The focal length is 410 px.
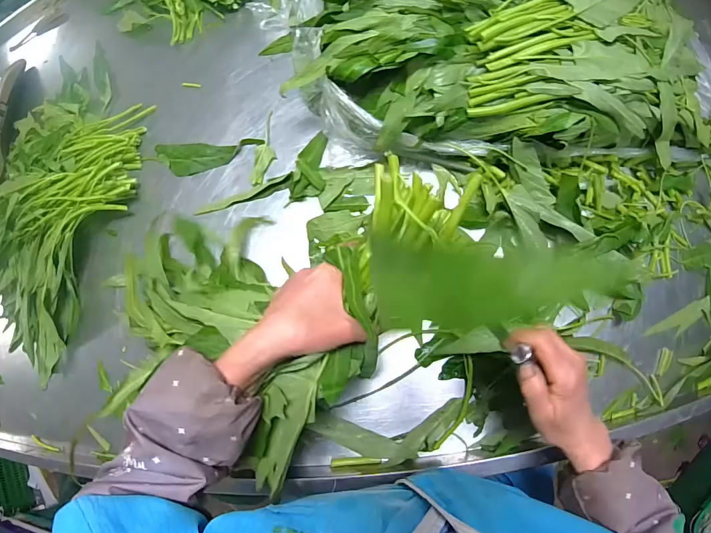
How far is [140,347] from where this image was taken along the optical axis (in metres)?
0.501

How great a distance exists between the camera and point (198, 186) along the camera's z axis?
535 millimetres

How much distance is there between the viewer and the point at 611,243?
414mm

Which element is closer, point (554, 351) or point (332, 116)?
point (554, 351)

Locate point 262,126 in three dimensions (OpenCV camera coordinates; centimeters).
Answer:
(-12.7, -19.4, 53.5)

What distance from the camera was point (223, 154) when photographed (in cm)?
53.0

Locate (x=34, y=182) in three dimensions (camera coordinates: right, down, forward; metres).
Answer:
(-0.488, -0.134, 0.475)

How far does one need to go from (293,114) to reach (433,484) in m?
0.479

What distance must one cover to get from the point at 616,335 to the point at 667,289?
0.365ft

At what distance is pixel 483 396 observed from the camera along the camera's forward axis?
44.0cm

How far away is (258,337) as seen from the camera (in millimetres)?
312

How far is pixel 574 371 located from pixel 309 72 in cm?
40.9

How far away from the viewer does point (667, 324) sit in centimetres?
43.2

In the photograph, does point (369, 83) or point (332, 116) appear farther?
point (332, 116)

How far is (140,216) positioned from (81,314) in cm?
17.9

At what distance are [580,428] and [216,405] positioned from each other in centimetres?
29.3

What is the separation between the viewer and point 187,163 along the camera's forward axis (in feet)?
1.749

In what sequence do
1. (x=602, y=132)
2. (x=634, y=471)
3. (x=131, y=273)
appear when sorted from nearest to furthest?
1. (x=634, y=471)
2. (x=602, y=132)
3. (x=131, y=273)

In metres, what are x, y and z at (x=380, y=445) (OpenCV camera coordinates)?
(0.030, 0.207, 0.442)

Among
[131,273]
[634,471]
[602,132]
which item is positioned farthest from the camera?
[131,273]

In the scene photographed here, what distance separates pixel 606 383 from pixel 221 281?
1.611 ft

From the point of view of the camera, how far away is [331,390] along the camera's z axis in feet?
1.113

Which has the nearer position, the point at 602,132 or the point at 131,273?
the point at 602,132
